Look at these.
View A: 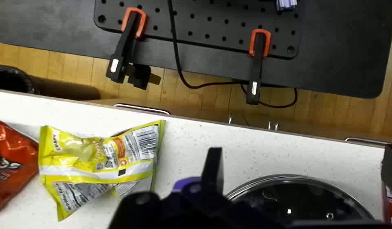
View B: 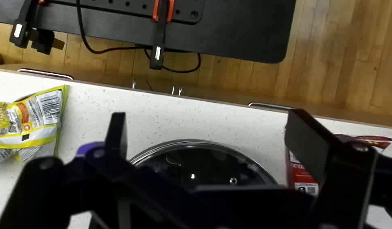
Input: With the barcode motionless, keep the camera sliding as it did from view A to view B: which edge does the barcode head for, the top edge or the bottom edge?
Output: the top edge
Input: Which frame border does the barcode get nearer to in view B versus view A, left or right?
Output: left
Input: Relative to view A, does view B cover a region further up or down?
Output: down
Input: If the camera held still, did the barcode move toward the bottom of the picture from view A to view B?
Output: no
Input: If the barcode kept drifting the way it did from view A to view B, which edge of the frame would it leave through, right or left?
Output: left
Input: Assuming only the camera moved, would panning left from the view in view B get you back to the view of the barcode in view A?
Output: yes
